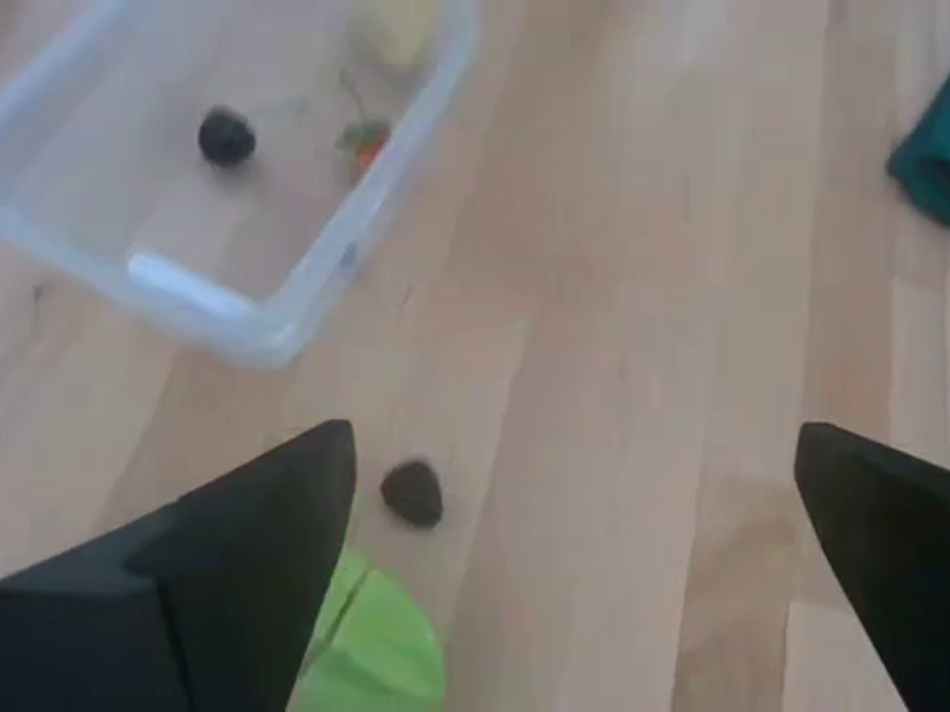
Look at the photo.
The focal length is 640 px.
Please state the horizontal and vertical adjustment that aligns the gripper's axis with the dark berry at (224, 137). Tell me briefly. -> Jog 14.0cm left and 4.5cm up.
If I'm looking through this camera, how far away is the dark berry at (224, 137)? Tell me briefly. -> I'd estimate 29.5cm.
